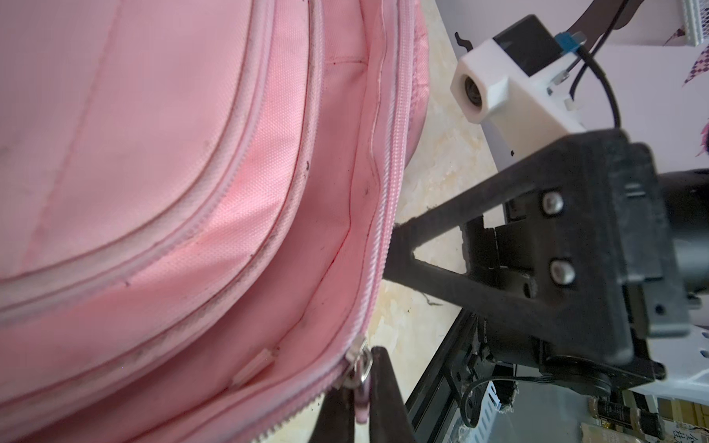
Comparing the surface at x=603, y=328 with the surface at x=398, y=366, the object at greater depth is the surface at x=398, y=366.
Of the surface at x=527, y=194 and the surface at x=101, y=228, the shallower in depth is the surface at x=101, y=228.
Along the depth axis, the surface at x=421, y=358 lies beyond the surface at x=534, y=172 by 191 mm.
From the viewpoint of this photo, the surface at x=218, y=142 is 81 mm away.
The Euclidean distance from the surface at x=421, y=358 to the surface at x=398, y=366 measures 36 mm.
